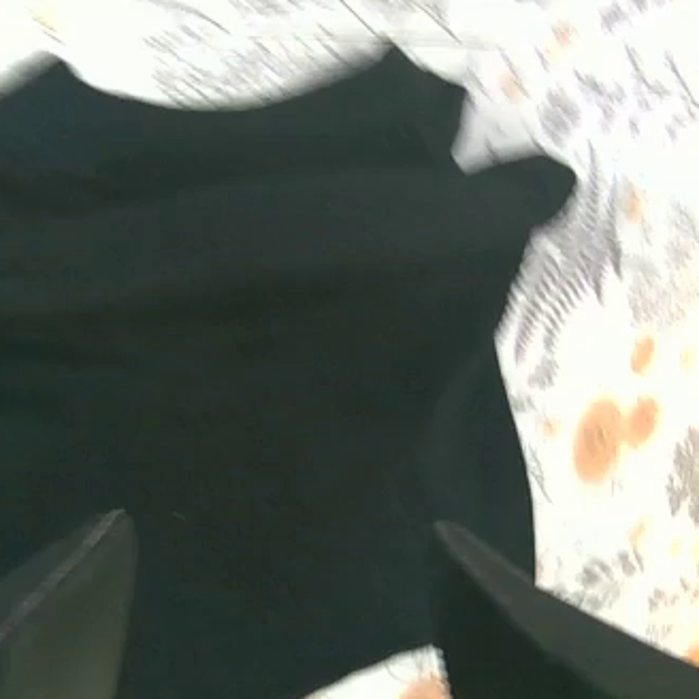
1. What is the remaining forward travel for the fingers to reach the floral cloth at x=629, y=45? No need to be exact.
Roughly 0.32 meters
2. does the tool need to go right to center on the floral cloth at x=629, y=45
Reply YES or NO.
YES
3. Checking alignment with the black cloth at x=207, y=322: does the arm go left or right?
Left
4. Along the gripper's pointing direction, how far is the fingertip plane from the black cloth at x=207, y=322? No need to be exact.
Roughly 0.12 meters
